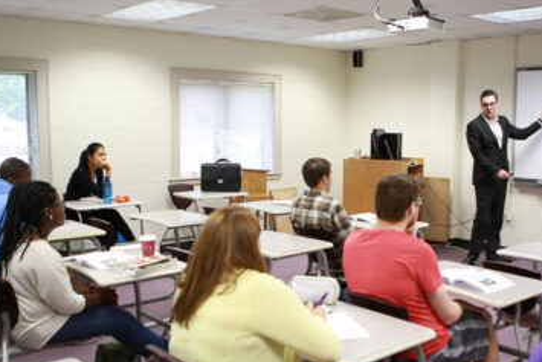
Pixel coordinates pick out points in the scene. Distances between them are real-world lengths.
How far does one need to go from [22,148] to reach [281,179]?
133 inches

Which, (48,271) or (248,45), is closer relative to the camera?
(48,271)

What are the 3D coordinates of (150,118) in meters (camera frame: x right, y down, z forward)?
(-1.43, -0.74, 7.11)

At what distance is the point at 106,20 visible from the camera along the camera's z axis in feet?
21.0

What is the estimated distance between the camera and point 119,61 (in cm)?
685

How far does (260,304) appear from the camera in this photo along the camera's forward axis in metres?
1.73

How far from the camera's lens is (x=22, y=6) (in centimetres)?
568

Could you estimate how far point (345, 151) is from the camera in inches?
354

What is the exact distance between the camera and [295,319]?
5.64ft

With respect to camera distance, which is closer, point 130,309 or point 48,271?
point 48,271

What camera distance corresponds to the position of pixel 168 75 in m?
7.21

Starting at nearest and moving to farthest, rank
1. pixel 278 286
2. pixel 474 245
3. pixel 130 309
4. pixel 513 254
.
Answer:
pixel 278 286 → pixel 513 254 → pixel 130 309 → pixel 474 245

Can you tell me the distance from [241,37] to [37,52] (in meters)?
2.48

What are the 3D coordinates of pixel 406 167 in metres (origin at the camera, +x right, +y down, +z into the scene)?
(1.65, -0.17, 7.05)

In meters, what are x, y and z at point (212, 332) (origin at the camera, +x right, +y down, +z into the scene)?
(-0.17, 0.46, 1.78)

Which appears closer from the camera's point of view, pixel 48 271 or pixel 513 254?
pixel 48 271

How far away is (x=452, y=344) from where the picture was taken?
8.16 ft

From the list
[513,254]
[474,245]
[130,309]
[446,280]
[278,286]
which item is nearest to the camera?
[278,286]

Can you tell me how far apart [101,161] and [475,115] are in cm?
454

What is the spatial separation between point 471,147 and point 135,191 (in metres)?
3.85

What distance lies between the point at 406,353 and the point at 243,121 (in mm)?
5910

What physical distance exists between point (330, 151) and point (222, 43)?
7.75ft

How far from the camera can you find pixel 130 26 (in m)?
6.83
